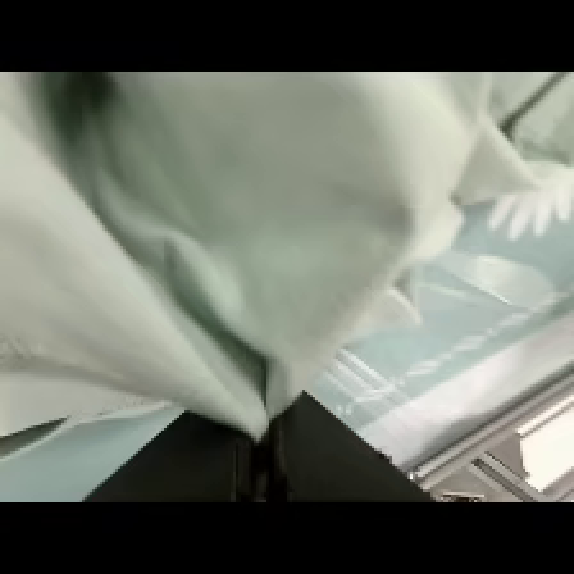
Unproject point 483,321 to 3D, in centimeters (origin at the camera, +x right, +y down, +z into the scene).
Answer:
(12.2, 1.4, 34.7)

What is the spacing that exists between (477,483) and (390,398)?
80 mm

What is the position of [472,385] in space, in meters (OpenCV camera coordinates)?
(0.123, 0.053, 0.368)

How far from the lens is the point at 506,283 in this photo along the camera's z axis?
34.5cm

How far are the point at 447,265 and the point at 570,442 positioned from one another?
24.1cm

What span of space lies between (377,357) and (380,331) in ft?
0.051

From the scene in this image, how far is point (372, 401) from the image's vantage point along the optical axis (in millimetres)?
324

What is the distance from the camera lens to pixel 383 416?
33.4cm

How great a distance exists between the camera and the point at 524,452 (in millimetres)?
418

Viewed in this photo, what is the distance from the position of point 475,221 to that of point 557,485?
282 mm

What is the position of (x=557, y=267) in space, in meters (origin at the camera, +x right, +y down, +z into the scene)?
(0.173, -0.017, 0.367)

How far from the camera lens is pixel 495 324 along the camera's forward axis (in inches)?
13.99

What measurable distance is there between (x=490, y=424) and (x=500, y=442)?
12mm

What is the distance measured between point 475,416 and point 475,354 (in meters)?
0.048

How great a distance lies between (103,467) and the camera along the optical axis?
248mm

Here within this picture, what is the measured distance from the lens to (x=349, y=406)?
1.035 feet

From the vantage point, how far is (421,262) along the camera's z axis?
0.299m

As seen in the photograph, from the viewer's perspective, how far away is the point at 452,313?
0.329 metres
